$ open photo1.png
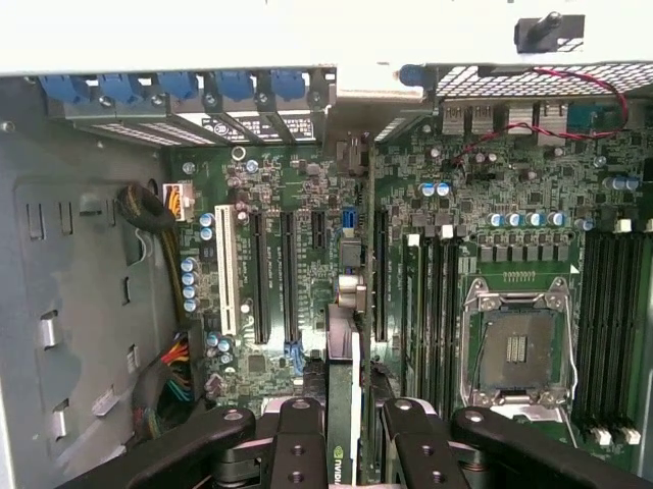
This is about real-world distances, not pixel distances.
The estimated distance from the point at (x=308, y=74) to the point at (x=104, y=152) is 4.4 inches.
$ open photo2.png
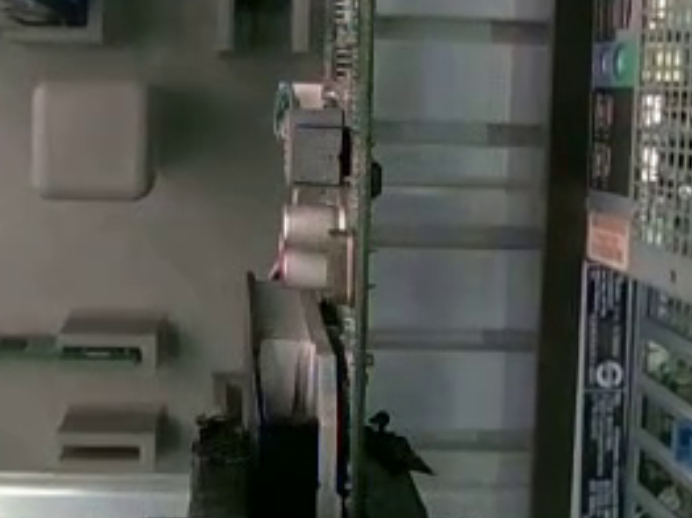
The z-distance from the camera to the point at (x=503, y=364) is 16.4 inches.
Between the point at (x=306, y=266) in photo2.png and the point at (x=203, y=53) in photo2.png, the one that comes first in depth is the point at (x=306, y=266) in photo2.png.
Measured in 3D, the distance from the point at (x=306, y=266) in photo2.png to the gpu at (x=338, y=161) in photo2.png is 0.6 inches.
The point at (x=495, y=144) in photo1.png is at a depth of 10.2 inches.
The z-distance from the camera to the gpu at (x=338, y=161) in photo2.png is 5.6 inches.
